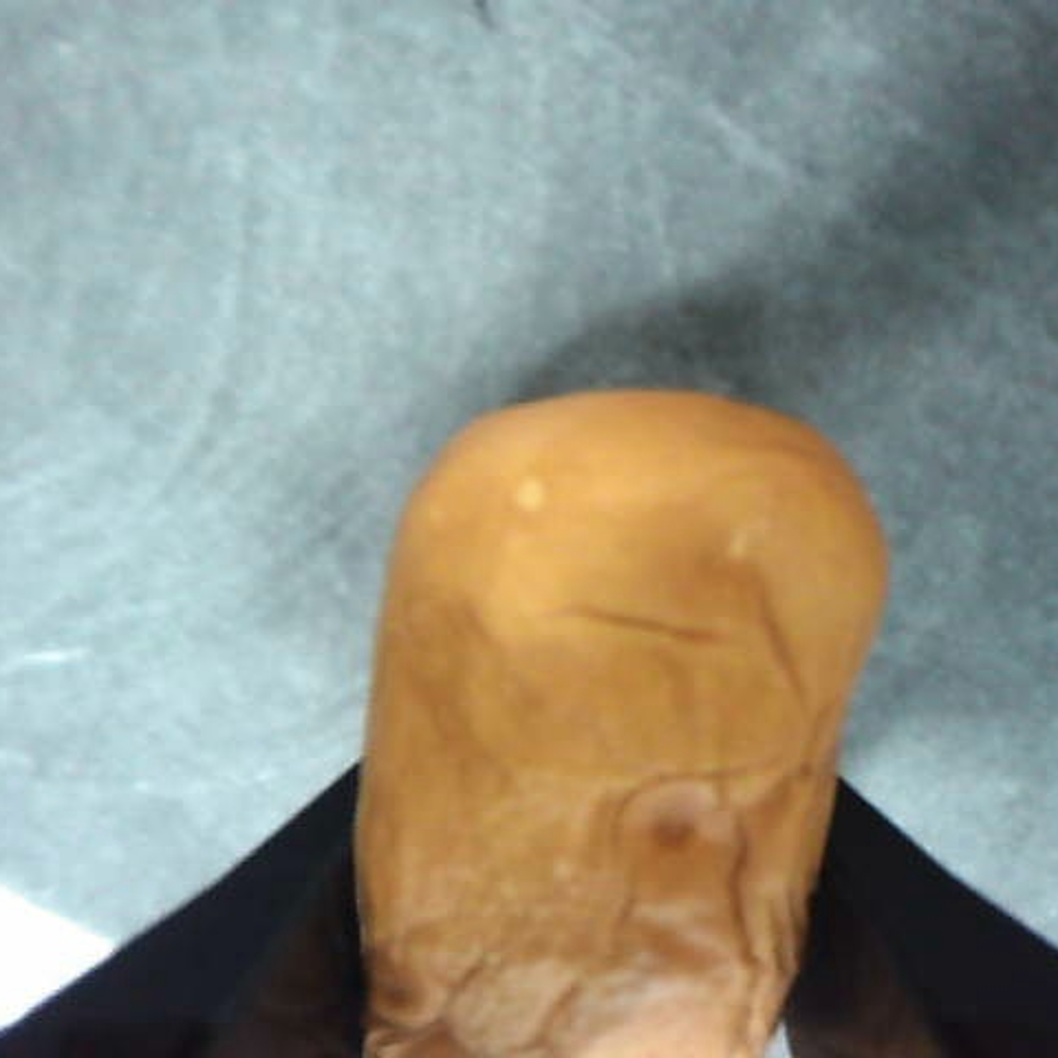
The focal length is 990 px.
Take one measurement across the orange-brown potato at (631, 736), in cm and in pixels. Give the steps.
Real size ≈ 4.1 cm
Endpoints: (368, 706), (837, 760)
Apparent size = √((837 - 368)² + (760 - 706)²) = 472 px
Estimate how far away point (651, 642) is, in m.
0.077
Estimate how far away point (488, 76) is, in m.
0.107
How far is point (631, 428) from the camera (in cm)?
8.6
